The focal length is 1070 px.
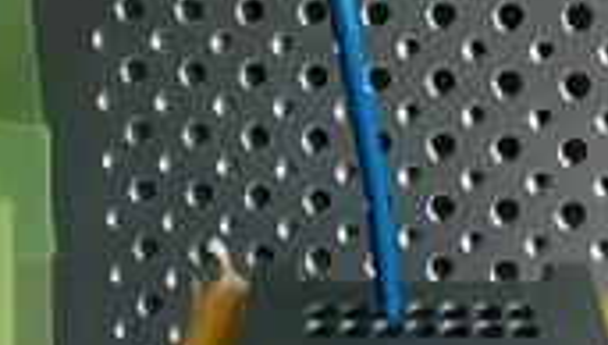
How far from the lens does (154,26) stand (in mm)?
343

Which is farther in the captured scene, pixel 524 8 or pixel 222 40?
pixel 222 40

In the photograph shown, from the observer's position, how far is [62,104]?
1.180 feet

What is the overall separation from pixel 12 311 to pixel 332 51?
0.496ft

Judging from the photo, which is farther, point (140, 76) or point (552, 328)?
point (140, 76)

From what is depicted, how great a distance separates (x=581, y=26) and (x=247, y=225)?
0.124m

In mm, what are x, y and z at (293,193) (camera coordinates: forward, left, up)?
(343, 3, -7)

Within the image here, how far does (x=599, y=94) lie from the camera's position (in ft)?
1.003

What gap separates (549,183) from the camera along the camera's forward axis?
1.041 feet

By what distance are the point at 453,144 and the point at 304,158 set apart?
0.156ft

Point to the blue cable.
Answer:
(350,48)

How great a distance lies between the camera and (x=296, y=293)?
0.122m

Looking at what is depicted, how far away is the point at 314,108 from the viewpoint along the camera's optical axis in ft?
1.093

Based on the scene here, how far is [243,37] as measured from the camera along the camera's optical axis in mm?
335

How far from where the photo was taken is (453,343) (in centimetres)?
11.1

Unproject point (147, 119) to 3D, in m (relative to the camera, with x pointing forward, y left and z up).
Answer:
(0.352, 0.050, 0.017)

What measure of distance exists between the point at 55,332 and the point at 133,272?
0.130ft

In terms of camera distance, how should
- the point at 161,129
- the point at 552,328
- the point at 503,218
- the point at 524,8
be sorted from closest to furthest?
the point at 552,328, the point at 524,8, the point at 503,218, the point at 161,129
